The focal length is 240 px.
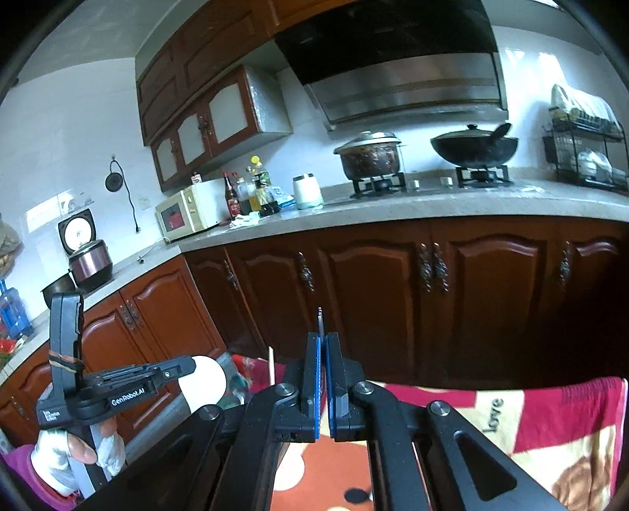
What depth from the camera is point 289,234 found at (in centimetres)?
80.5

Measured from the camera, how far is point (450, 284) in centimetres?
62.2

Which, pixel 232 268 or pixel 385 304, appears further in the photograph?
pixel 232 268

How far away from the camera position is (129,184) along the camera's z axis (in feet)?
4.138

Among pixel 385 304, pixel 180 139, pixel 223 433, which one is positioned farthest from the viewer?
pixel 180 139

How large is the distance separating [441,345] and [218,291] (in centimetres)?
104.1

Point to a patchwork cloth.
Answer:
(542,429)

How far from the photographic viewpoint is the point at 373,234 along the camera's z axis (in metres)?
0.669

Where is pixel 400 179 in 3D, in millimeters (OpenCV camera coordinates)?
(310, -370, 815)

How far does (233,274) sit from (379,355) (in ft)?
2.326

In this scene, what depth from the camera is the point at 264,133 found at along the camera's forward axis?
3.280ft

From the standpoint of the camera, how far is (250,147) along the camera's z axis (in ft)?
4.059

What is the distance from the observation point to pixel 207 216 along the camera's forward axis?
1.312 m

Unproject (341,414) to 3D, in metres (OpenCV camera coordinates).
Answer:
(0.008, 0.044, 0.070)

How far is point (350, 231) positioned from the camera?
2.287 ft

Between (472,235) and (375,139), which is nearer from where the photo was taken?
(472,235)

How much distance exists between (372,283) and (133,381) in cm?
69.0

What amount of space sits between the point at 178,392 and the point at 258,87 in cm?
170.4
